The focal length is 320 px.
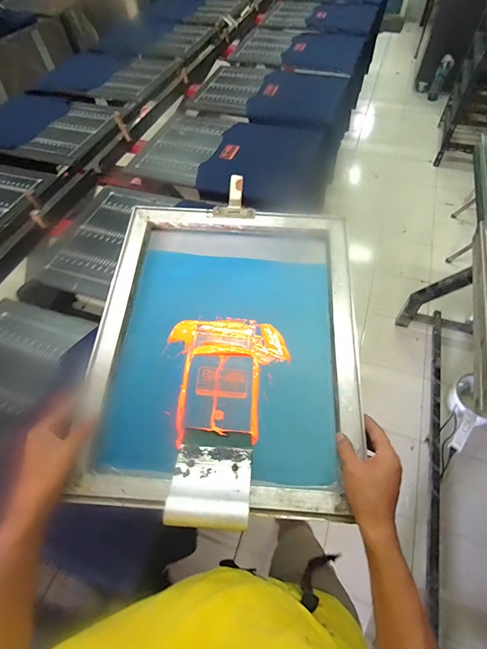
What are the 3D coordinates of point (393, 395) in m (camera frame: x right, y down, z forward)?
(0.702, 0.332, 1.516)

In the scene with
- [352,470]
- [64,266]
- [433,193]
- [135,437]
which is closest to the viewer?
[352,470]

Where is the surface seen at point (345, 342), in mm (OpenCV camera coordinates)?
(163, 29, 516)

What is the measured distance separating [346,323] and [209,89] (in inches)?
50.89

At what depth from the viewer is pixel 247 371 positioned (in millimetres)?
523

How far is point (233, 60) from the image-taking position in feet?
4.91

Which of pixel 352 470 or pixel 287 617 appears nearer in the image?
pixel 287 617

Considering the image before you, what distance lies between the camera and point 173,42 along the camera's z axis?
1.56 metres

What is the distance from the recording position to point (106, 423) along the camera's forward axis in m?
0.47

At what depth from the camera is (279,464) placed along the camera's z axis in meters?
0.46

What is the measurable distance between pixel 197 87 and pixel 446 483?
6.201 ft

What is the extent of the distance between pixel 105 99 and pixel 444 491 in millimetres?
2155

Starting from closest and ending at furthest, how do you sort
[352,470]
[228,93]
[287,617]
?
[287,617] < [352,470] < [228,93]

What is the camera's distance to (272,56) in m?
1.50

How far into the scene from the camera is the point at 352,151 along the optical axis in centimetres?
234.9

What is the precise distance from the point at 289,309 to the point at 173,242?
0.27 m

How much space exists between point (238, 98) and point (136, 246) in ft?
3.43

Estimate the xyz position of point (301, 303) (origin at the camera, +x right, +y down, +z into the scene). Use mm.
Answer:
(100, -37, 561)

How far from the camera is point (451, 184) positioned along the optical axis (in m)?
2.02

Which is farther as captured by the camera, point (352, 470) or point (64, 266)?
point (64, 266)

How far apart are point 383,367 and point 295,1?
2100 millimetres

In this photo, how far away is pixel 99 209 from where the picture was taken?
3.178ft
